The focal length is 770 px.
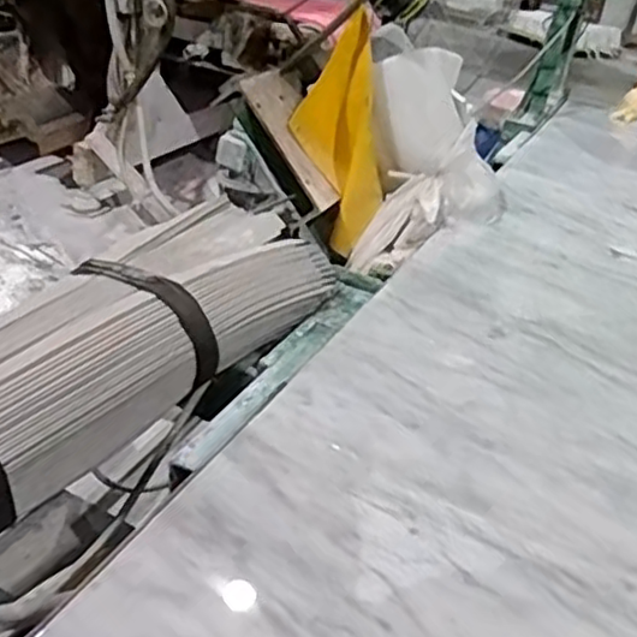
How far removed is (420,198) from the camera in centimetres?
149.6

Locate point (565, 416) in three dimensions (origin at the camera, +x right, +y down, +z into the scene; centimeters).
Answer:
(32.3, 12.8, 101.9)

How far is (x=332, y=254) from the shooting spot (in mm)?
1555

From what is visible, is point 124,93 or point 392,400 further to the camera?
point 124,93

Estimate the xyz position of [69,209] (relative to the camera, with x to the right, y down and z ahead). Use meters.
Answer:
(-0.860, -0.375, 2.632)

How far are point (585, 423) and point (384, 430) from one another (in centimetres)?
27.2

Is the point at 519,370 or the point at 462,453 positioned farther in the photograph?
the point at 519,370

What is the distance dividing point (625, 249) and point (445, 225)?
0.370m

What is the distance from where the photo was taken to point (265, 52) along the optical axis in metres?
2.569

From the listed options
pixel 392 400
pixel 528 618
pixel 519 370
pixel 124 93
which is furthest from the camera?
pixel 124 93

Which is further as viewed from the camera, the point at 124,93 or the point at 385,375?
the point at 124,93

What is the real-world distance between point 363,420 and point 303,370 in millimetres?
122

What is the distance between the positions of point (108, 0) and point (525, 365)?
1.942m

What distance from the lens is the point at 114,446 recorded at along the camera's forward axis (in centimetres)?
109.3

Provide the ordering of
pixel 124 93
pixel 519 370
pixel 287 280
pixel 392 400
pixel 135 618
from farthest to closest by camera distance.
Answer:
pixel 124 93
pixel 287 280
pixel 519 370
pixel 392 400
pixel 135 618

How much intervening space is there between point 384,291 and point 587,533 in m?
0.522

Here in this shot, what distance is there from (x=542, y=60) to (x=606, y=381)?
1.461m

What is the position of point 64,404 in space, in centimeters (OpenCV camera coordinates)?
(-34.0, 11.5, 102.5)

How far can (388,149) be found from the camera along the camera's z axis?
1.502 metres

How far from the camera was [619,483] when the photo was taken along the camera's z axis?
0.928 meters

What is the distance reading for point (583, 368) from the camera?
113.2 cm

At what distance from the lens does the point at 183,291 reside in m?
1.196

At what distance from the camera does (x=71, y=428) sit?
3.339ft
